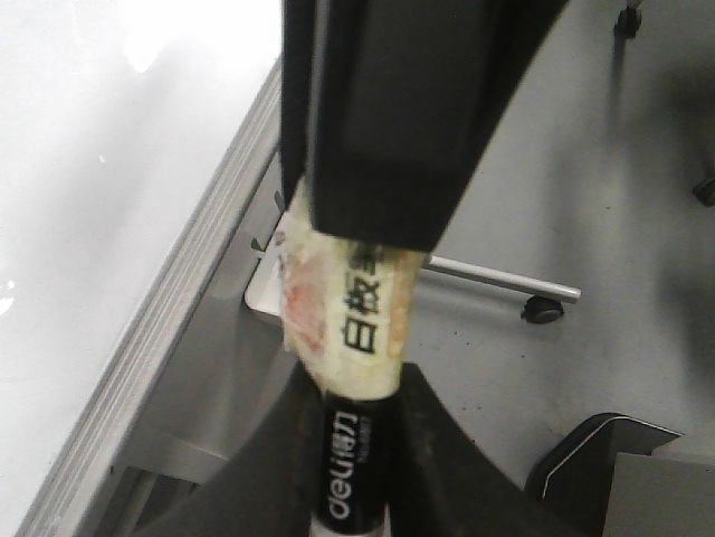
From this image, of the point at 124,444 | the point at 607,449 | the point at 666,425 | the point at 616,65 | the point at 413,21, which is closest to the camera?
the point at 413,21

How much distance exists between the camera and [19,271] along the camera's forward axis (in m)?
0.187

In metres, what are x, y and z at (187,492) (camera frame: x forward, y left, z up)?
(0.358, 0.110, -0.159)

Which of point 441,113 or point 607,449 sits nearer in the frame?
point 441,113

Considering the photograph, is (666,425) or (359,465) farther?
(666,425)

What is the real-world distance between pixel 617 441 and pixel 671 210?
2.057 feet

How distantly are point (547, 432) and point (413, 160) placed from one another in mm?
1178

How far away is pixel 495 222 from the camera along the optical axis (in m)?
1.378

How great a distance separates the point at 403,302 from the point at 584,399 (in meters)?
1.202

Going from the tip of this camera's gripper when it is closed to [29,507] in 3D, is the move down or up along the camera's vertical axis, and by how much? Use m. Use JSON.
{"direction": "down", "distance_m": 0.053}

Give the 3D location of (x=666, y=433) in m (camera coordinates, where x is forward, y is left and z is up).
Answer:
(1.071, -0.593, -0.360)

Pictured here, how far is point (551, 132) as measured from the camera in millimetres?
1512

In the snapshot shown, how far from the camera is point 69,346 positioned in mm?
196

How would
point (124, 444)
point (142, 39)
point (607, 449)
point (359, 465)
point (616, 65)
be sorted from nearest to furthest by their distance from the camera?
point (359, 465) → point (124, 444) → point (142, 39) → point (607, 449) → point (616, 65)

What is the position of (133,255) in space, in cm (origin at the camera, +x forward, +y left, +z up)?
(21.3, 8.6, -0.4)

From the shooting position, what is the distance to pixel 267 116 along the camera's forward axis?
0.845 feet

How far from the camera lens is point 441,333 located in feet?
4.027

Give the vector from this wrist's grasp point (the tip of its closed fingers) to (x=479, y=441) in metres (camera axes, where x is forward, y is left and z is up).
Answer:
(1.005, -0.247, -0.362)

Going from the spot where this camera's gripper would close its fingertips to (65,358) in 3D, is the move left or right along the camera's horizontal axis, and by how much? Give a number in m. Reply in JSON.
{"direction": "left", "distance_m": 0.102}

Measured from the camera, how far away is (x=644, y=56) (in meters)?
1.639

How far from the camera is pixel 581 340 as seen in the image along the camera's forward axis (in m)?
1.215

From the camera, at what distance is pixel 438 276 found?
4.232 ft

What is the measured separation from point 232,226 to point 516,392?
3.467 feet

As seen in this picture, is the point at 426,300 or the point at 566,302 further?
the point at 426,300

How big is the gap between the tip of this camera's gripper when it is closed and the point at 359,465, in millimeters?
24

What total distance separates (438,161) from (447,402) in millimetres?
1149

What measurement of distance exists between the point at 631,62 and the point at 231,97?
1692 mm
